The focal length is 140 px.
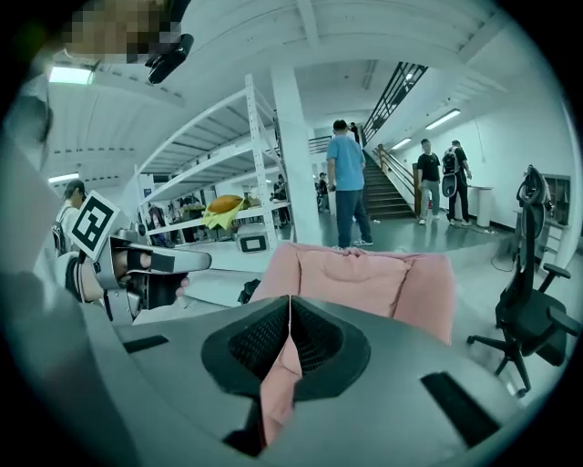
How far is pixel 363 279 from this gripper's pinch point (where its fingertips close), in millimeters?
378

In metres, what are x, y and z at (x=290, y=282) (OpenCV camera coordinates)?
(-0.006, 0.198, 0.524)

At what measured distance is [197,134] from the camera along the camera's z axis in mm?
990

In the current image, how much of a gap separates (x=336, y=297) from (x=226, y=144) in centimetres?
182.2

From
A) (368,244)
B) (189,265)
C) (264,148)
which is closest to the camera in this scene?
(189,265)

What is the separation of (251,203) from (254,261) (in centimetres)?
47.0

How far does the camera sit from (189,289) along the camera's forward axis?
1.453 metres

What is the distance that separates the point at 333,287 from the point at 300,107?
1504mm

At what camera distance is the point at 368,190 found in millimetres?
3519

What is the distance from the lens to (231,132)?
3.883ft

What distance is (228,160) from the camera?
883mm

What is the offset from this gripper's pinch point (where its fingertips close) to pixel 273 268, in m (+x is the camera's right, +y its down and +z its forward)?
(-0.066, 0.097, 0.442)

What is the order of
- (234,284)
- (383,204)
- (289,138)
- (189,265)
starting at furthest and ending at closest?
(383,204)
(234,284)
(289,138)
(189,265)

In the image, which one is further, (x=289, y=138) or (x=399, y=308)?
(x=289, y=138)

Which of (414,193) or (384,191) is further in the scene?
(384,191)

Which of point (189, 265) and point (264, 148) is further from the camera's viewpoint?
point (264, 148)

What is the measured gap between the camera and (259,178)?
2.638ft

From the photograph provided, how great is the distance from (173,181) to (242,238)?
0.818 metres

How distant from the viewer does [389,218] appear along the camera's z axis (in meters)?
2.948

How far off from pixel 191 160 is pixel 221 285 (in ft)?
5.688

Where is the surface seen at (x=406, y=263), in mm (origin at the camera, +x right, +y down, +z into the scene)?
(345, 94, 338)

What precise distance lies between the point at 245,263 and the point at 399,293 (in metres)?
1.036

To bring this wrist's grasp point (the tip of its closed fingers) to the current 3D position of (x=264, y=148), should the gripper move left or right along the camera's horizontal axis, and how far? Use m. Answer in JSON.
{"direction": "left", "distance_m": 0.177}

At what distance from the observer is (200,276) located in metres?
1.750

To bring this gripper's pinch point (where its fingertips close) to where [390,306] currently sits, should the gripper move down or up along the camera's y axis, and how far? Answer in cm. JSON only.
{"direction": "down", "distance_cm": 17.5}

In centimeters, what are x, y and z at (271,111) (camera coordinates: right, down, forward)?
(-18.9, -110.3, 102.5)

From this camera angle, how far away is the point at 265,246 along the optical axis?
1.230 meters
